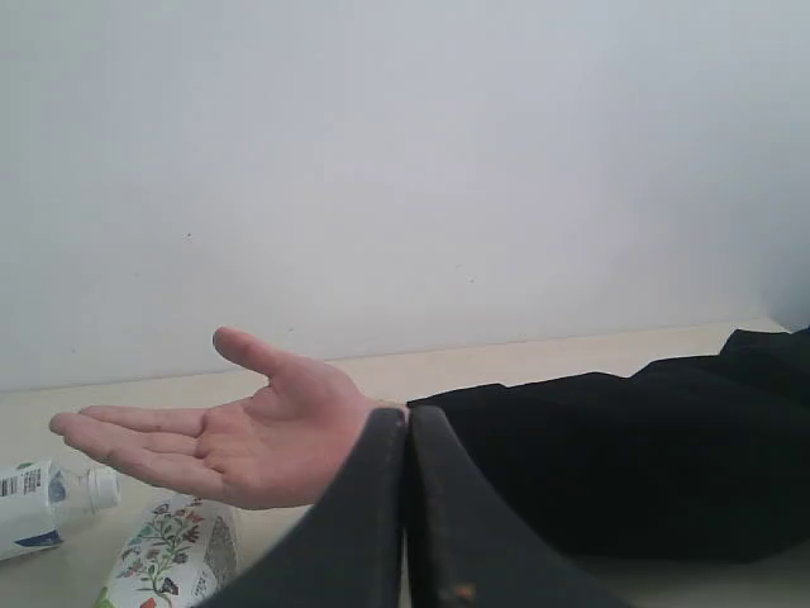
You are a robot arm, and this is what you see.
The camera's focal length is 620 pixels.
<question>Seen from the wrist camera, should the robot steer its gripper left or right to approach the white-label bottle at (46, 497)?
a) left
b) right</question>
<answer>a</answer>
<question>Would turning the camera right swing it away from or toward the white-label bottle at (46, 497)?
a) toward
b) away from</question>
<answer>b</answer>
